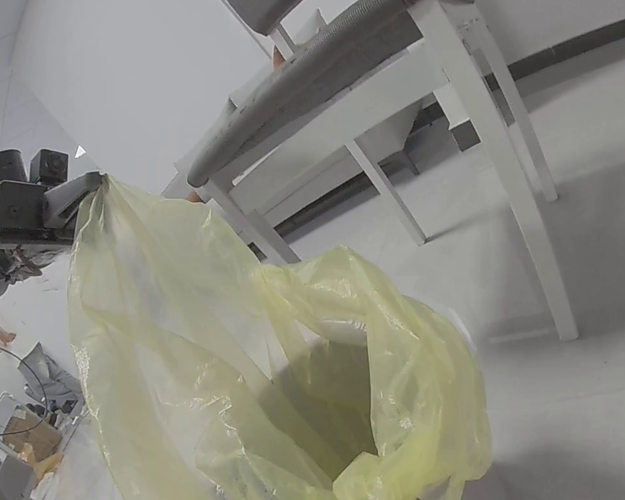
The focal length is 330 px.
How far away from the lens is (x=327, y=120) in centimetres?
33.0

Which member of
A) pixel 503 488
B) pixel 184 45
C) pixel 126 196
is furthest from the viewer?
pixel 184 45

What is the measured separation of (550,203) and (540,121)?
0.544m

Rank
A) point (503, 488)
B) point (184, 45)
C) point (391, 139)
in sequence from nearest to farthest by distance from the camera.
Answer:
point (503, 488) → point (391, 139) → point (184, 45)

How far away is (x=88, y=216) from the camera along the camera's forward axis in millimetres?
209

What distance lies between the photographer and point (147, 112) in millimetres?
2392

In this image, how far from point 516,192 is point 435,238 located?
525 millimetres

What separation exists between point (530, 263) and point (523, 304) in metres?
0.097

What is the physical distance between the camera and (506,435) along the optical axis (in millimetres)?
311

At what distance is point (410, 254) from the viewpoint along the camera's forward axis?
2.687 feet

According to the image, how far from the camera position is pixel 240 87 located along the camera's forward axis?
6.151 feet

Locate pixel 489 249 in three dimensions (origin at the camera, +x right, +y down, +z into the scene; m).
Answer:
(0.350, -0.012, 0.611)

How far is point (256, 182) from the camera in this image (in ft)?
1.385

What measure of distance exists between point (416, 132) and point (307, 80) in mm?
1740

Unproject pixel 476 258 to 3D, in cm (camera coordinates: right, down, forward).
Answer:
(32.7, 0.7, 62.4)

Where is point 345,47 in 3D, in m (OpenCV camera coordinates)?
(0.021, -0.167, 0.263)

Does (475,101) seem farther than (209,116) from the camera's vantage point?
No

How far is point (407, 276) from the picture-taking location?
0.748 m

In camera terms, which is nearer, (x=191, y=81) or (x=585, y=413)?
(x=585, y=413)

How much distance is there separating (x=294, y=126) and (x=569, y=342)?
430mm

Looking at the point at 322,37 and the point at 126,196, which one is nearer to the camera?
the point at 126,196

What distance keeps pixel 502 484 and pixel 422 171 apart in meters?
1.156

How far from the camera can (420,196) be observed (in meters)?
1.070
